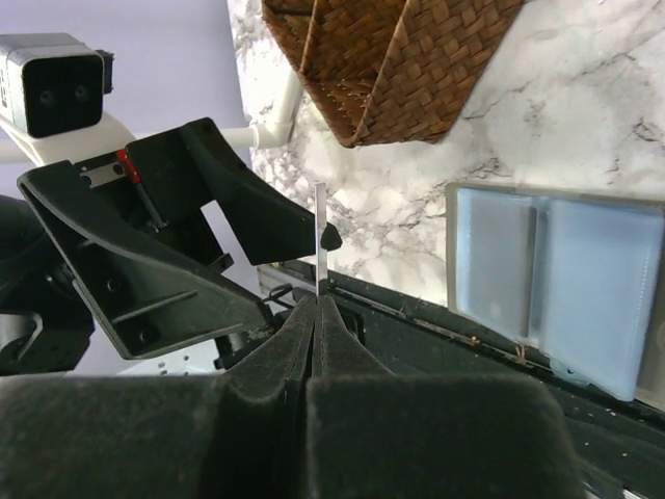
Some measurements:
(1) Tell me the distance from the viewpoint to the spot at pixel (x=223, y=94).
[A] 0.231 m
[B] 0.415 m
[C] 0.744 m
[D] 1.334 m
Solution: [C]
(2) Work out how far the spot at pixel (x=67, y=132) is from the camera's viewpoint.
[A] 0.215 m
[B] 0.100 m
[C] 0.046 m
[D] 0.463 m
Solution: [A]
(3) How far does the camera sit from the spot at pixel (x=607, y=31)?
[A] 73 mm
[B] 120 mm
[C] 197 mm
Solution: [C]
